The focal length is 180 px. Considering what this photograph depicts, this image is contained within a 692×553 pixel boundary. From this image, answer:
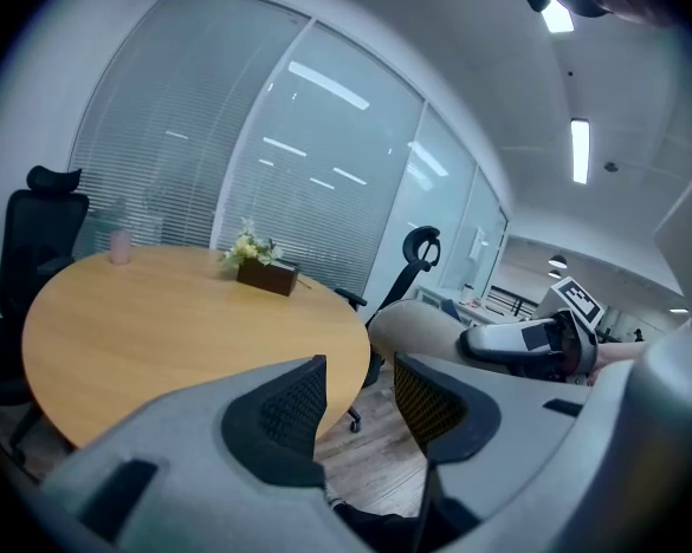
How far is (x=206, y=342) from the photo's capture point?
289mm

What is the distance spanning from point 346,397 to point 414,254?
54.9cm

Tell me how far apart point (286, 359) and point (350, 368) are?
137 millimetres

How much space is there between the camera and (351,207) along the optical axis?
1.135 m

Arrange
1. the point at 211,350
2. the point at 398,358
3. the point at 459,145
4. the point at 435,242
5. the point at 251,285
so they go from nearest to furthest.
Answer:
the point at 398,358 < the point at 211,350 < the point at 251,285 < the point at 435,242 < the point at 459,145

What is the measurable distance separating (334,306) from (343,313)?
1.99 inches

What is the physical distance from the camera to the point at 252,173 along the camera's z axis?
80.0 cm

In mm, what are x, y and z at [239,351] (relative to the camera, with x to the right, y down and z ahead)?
(-205, 147, 308)

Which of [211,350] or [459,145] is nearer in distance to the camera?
[211,350]

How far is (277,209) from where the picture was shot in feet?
3.061

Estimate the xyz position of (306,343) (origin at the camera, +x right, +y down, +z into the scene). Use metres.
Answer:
(-0.093, 0.159, 0.410)

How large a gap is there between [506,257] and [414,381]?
472.3 cm

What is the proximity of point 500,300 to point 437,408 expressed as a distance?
4609mm

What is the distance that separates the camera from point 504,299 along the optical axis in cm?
312.4

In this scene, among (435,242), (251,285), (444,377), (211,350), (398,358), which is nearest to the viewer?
(444,377)

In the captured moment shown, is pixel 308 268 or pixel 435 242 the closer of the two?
pixel 435 242

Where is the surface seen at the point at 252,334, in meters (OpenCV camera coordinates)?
(-0.207, 0.131, 0.367)

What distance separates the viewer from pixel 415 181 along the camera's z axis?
1.291 metres

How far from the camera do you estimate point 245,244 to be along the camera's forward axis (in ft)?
1.827

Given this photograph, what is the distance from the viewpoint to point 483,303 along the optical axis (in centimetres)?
171.7

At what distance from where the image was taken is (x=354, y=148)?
984mm

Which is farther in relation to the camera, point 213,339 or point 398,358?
point 213,339

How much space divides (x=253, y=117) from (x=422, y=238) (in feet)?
3.408
